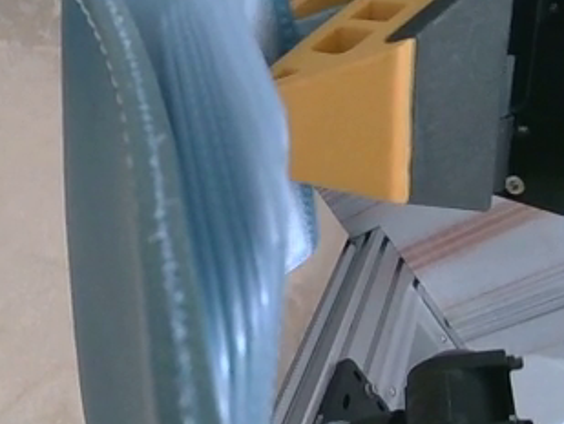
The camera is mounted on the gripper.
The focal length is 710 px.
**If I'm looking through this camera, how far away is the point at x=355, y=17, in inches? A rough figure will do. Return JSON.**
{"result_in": 6}

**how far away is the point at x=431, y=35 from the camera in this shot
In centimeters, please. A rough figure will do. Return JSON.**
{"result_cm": 15}

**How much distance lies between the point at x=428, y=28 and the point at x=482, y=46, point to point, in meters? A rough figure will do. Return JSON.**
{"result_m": 0.02}

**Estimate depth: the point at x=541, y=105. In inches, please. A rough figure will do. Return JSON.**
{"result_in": 7}

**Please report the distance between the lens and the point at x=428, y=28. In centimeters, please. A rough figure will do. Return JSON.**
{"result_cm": 15}

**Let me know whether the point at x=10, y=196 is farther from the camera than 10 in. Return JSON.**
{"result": true}

